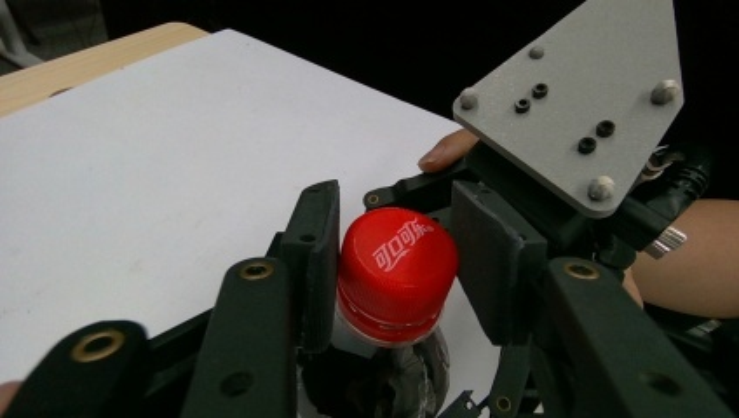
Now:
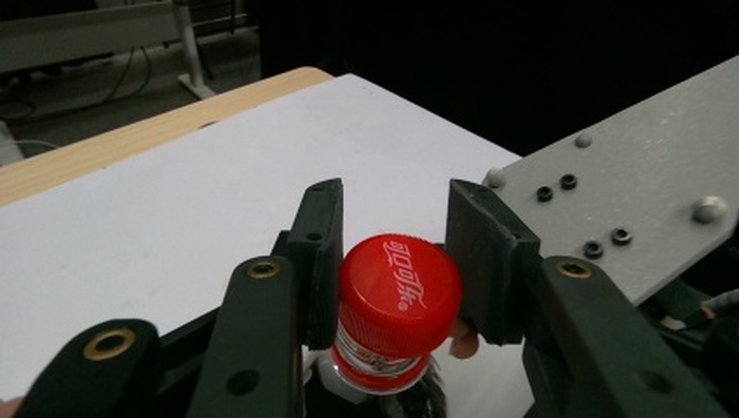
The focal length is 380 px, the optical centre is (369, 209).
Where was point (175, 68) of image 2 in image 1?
out of view
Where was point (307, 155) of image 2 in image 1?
[200, 119]
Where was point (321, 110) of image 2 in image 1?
[205, 69]
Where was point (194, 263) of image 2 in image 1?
[87, 253]
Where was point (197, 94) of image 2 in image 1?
[19, 63]
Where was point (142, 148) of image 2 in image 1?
out of view
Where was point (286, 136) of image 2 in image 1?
[170, 100]
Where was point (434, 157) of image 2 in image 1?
[336, 111]
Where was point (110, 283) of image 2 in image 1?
out of view
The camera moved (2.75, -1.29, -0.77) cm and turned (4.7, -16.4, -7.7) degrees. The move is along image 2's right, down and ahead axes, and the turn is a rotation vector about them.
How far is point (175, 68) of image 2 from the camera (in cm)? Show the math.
Match in image 1: out of view, so can't triangulate
Depth ≈ 184.2 cm
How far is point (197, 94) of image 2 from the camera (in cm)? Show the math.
Match in image 1: (19, 63)
Lens distortion: small
With the camera's turn undone = (19, 63) rotated by (-4.7, 16.4, 7.7) degrees = (203, 90)
Parallax in x = 203 - 197 = 6 px, too small to triangulate
Depth ≈ 166.9 cm
